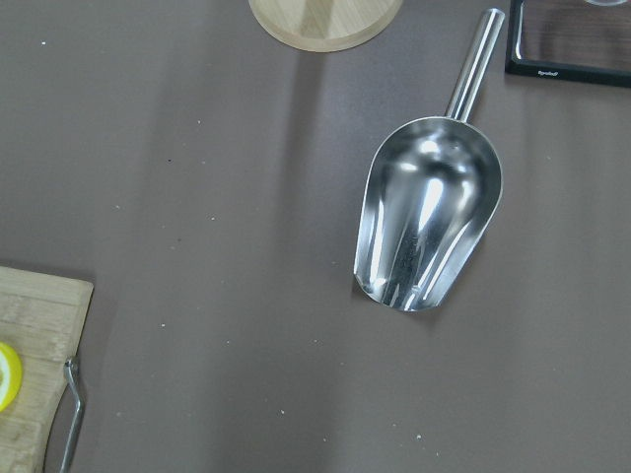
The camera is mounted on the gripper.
Estimate the camera's range to the point at (444, 340). I need it in cm. No need to be exact.
Answer: 36 centimetres
Let me know the depth of the point at (521, 443). I need it in cm. No need to be exact.
Answer: 34 centimetres
How far back from the lens is the point at (59, 206)? I need it in cm. No need to be exact.
Answer: 40 centimetres
depth of the point at (614, 160)
I need it in cm. No need to be exact.
Answer: 38 centimetres
Quick check: how far is the point at (521, 443) from the point at (541, 21)? I need it in cm. No need to be exact.
Answer: 35 centimetres
Tell me how far into the scene the point at (541, 21) sits, measured from the camera. I need it in cm. No need to be exact.
Answer: 40 centimetres
So how far away from us is the point at (335, 200) in this picture? I need it in cm. No need to be exact.
Answer: 39 centimetres
